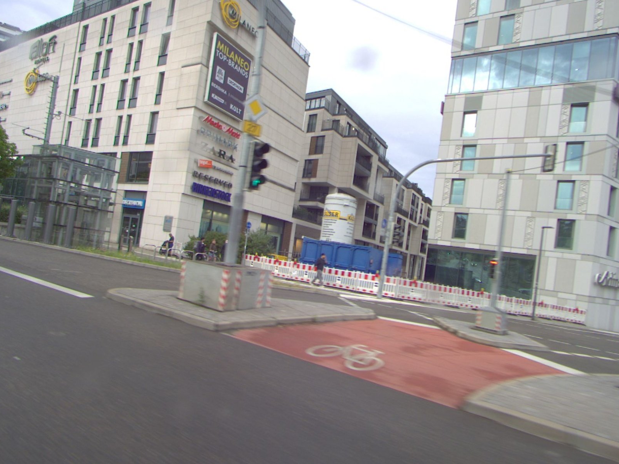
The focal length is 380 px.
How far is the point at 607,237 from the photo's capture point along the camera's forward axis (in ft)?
94.2

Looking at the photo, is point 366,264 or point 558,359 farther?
point 366,264

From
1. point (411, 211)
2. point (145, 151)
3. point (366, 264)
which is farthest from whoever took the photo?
point (411, 211)

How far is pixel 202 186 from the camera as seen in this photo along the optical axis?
98.5 ft

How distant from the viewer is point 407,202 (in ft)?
255

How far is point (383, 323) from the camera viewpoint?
9.20 metres

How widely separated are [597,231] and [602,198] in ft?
7.76

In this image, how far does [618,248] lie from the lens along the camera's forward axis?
29668 millimetres

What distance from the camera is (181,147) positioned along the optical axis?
2953 centimetres

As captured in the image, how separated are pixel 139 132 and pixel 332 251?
69.3 ft

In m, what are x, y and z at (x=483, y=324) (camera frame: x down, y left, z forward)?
(2.21, -4.31, 9.39)

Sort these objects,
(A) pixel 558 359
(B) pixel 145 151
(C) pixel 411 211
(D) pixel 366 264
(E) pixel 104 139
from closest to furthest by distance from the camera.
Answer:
1. (A) pixel 558 359
2. (D) pixel 366 264
3. (B) pixel 145 151
4. (E) pixel 104 139
5. (C) pixel 411 211

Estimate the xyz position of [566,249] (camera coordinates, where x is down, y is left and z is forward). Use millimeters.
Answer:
(1266, -19480, 28855)

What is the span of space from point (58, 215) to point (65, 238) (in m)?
3.30

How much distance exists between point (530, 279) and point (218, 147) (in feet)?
88.1

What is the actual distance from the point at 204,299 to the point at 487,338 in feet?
20.4

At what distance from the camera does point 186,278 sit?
7.34 metres

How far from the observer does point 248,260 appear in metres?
24.4

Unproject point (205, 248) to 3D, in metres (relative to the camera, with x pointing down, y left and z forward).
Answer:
(0.87, 5.89, 21.51)

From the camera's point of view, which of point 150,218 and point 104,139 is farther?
point 104,139

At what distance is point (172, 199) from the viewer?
29.4 m

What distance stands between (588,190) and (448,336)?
88.2ft
